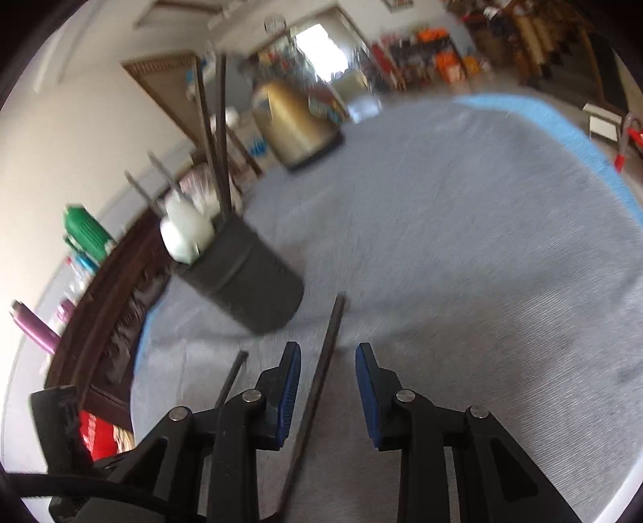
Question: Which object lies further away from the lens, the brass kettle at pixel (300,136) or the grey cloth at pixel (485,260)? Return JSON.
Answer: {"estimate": "brass kettle"}

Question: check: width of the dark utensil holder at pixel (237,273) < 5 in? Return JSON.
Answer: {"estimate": true}

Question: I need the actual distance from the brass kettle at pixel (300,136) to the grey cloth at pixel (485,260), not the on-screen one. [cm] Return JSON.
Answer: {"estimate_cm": 37.7}

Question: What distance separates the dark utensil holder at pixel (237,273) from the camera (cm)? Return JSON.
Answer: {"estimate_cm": 16.4}

